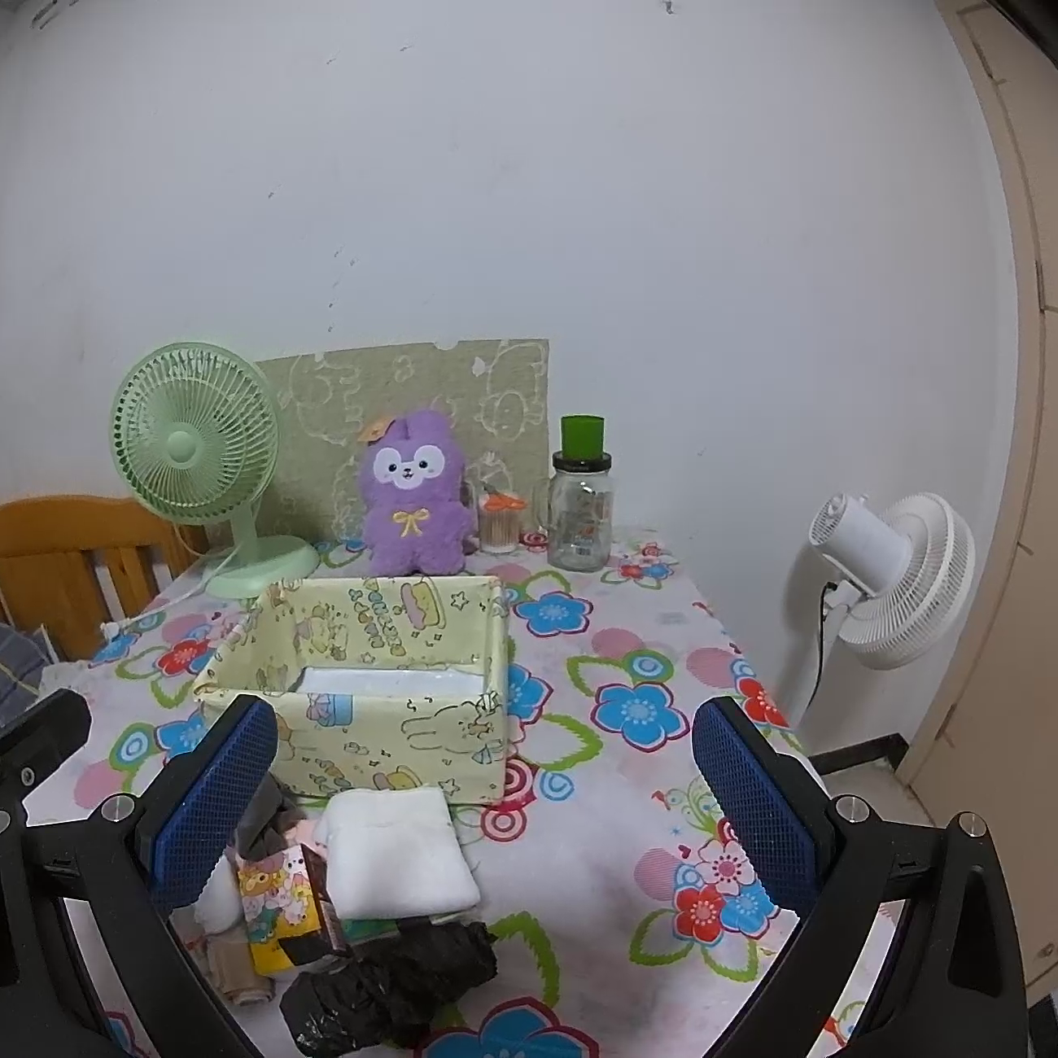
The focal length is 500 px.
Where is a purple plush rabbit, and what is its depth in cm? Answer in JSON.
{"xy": [417, 519], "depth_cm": 60.6}
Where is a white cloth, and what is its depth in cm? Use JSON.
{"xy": [390, 842], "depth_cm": 23.3}
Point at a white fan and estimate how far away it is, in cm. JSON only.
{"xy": [910, 560], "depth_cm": 53.6}
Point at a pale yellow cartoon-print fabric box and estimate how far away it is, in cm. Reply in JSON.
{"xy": [376, 622], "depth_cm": 41.3}
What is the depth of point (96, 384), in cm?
63.7
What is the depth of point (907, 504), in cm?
58.7
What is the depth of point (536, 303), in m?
0.62
